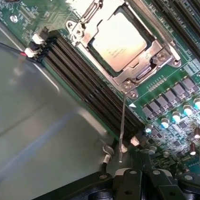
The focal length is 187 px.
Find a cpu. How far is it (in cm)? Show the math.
Position in the image: (118, 39)
Edges: (101, 23), (133, 58)
Apparent span = √((133 - 101)² + (58 - 23)²) = 47 px
True span ≈ 4.3 cm
Distance = focal length × true span / apparent span = 187 × 4.3 / 47 = 17.1 cm
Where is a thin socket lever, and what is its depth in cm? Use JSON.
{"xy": [122, 126], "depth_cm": 21.8}
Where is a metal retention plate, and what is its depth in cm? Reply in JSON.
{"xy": [81, 27], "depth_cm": 17.8}
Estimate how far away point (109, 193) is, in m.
0.100
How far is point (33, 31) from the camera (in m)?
0.204
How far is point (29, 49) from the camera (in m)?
0.196
